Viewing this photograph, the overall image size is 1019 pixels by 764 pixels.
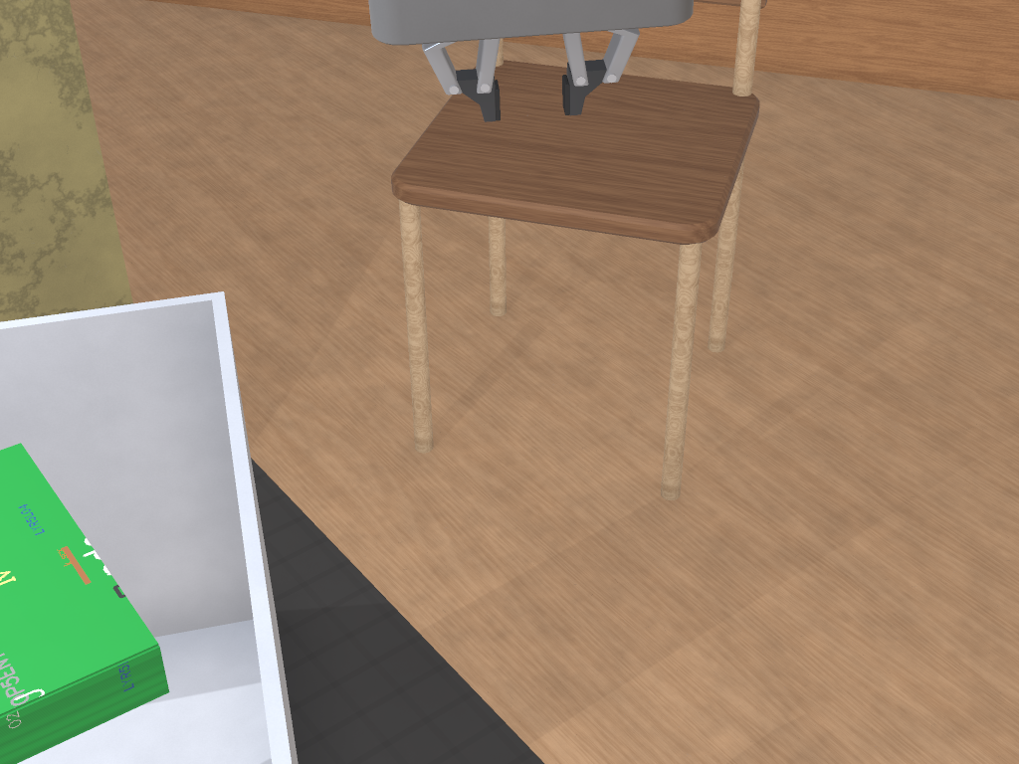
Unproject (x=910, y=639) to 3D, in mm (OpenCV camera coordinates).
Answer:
(517, 332, 1768)

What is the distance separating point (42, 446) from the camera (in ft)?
2.215

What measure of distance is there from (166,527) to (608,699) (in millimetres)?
1063

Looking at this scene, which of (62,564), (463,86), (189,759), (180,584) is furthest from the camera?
(180,584)

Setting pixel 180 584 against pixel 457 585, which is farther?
pixel 457 585

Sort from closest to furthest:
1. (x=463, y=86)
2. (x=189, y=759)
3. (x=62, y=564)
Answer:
(x=62, y=564)
(x=463, y=86)
(x=189, y=759)

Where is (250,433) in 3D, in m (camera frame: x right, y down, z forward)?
(-0.400, 0.079, 2.114)

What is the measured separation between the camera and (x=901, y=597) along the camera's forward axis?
71.90 inches

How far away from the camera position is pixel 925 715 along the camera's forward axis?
1.669 metres

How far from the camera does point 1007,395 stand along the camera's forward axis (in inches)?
85.54

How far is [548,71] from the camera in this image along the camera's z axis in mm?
2069

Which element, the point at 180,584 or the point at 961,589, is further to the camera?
the point at 961,589

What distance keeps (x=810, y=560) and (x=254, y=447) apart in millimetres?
841

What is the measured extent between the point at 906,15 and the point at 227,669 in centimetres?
262.3

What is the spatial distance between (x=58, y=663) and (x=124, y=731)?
217 mm

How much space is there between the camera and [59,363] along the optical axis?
650mm

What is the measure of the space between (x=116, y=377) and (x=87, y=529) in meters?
0.098

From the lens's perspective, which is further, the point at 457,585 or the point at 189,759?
the point at 457,585

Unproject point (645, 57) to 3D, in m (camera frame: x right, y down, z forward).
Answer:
(0.318, -0.760, 3.207)

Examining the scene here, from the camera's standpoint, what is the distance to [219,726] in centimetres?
71.9

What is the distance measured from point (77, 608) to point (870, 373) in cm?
184.6

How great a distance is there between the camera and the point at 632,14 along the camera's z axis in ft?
2.035

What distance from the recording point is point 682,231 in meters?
1.707
